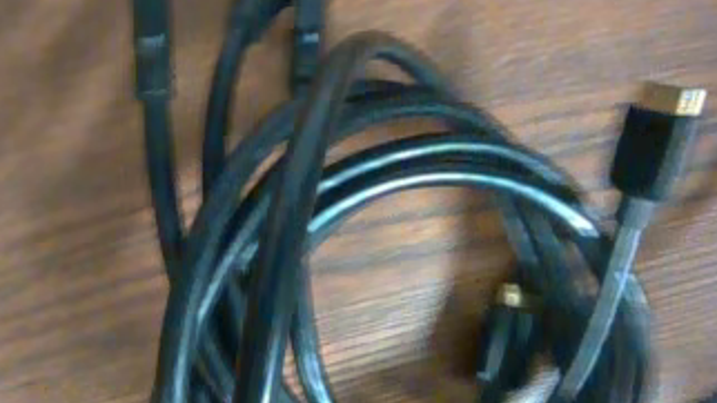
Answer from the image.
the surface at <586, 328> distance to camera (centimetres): 19
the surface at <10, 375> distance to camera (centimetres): 17
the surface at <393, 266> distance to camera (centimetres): 20
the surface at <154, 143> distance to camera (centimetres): 18
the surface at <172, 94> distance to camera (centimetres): 18
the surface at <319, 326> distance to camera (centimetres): 19
